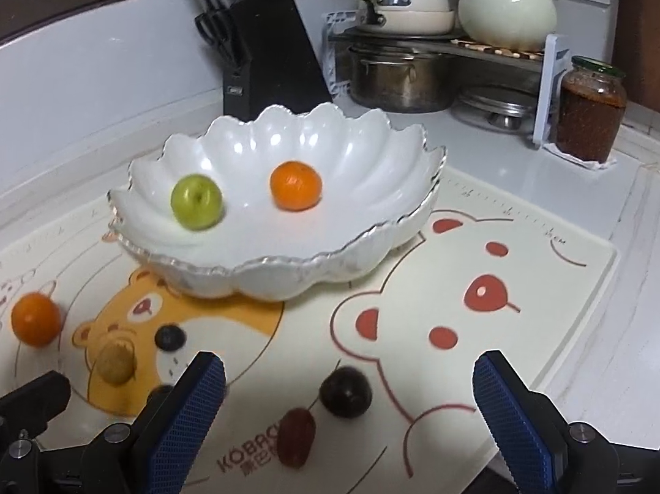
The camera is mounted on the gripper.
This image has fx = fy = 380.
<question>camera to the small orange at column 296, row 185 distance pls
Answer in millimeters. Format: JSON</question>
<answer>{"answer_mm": 327}</answer>
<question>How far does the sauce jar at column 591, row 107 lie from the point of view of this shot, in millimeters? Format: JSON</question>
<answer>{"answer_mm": 402}</answer>
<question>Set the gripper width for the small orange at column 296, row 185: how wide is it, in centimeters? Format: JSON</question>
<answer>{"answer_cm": 4.7}</answer>
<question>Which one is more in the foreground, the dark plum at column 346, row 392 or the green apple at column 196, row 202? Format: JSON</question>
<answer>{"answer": "dark plum"}</answer>
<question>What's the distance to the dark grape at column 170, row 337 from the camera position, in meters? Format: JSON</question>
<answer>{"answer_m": 0.227}</answer>
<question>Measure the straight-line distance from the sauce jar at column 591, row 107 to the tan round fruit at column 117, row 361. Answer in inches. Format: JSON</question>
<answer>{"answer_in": 22.8}</answer>
